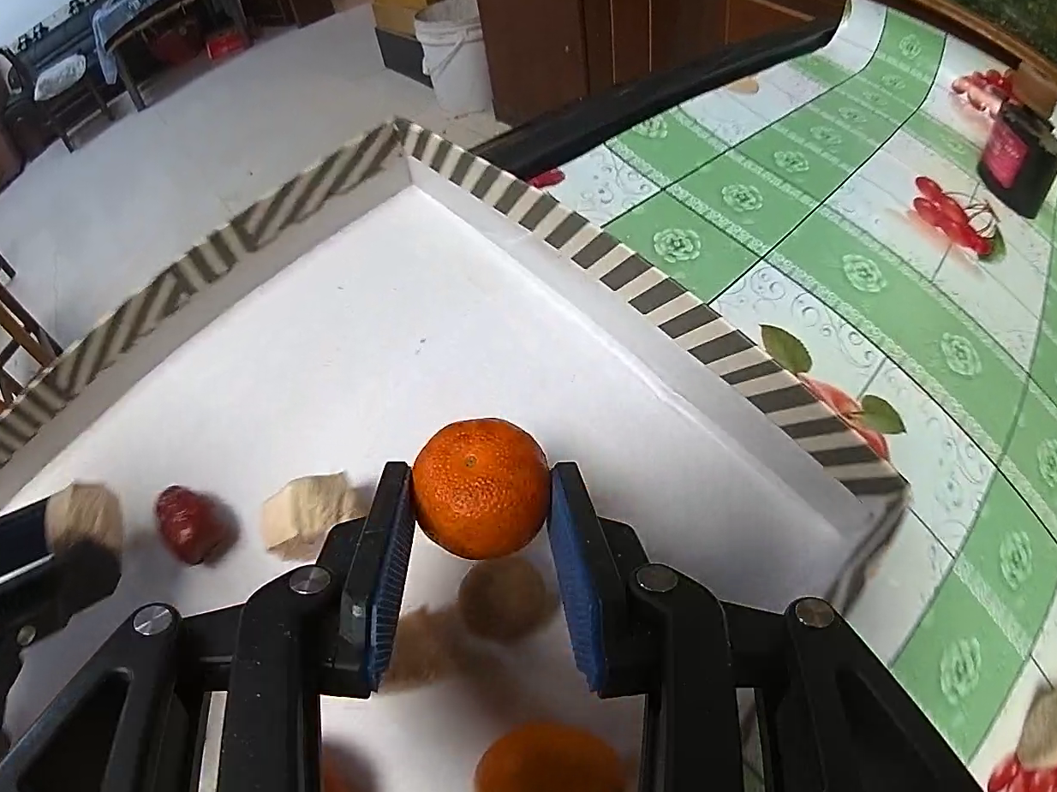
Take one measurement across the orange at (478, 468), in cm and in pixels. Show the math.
Physical size ≈ 3.1 cm
Opposite edges: (471, 419), (491, 557)
Size in the image = √((491 - 471)² + (557 - 419)²) = 139 px
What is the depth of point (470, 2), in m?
1.542
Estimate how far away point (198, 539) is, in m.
0.138
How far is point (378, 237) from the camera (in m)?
0.215
